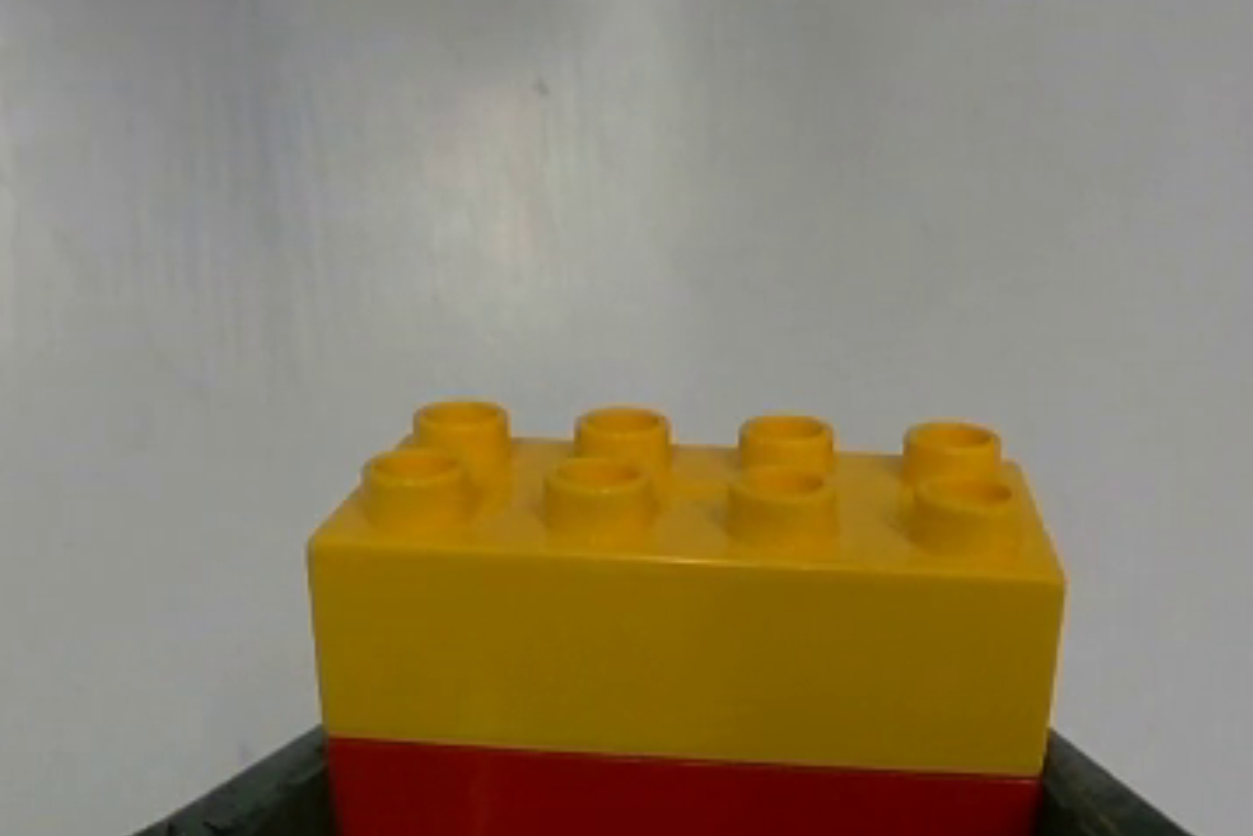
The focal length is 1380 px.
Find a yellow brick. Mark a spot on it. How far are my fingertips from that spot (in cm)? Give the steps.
Where the fingertips would meet: at (685, 748), depth ≈ 14.9 cm
Yellow brick: at (610, 585), depth ≈ 11.6 cm
Ahead = object depth − fingertip depth = 11.6 − 14.9 = -3.3 cm
Right of the fingertips ≈ -0.5 cm
Down from the fingertips ≈ -1.8 cm
Total distance = √(ahead² + right² + down²) = √((-3.3)² + (-0.5)² + (-1.8)²) = 3.8 cm
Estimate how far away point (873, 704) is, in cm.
11.9
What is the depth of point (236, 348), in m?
0.335
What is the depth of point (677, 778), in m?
0.123
